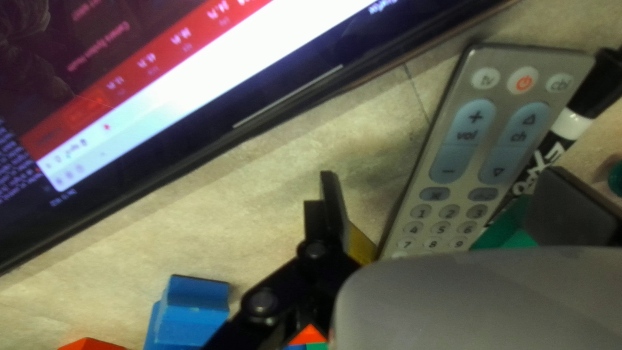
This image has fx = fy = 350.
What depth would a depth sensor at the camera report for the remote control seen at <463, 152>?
The remote control seen at <463, 152> is at a depth of 5.9 inches.
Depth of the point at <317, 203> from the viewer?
Relative to the camera, the point at <317, 203> sits at a depth of 5.3 inches.
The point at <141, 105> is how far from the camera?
The camera is separated from the point at <141, 105> by 4.9 inches.
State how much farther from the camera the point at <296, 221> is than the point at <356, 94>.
Relative to the point at <356, 94>, the point at <296, 221> is further back by 2.4 inches.
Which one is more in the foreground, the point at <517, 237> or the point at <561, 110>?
Looking at the point at <517, 237> and the point at <561, 110>, the camera sits closer to the point at <561, 110>.
